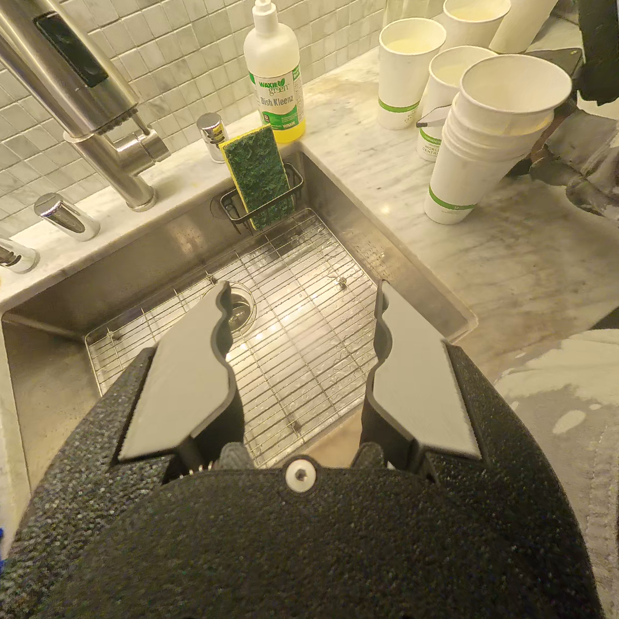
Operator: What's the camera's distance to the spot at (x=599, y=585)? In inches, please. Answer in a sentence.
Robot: The camera is separated from the spot at (x=599, y=585) by 3.3 inches.
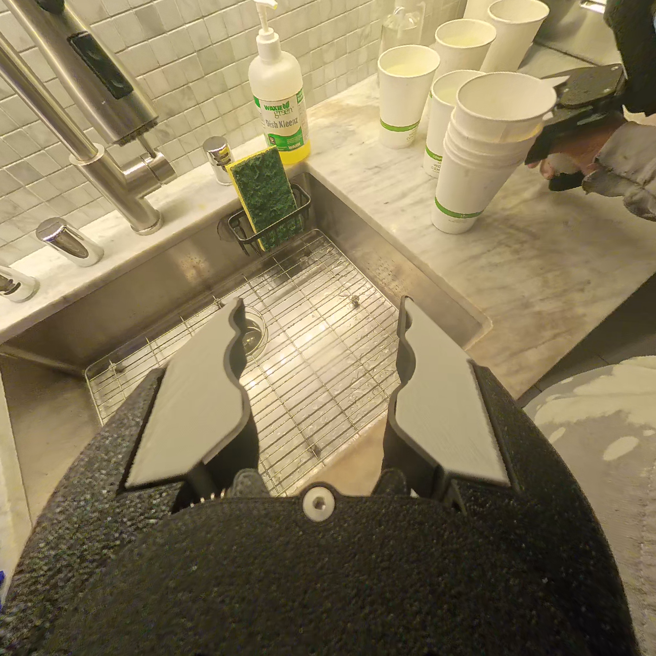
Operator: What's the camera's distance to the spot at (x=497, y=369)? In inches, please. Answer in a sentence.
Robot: The camera is separated from the spot at (x=497, y=369) by 12.7 inches.
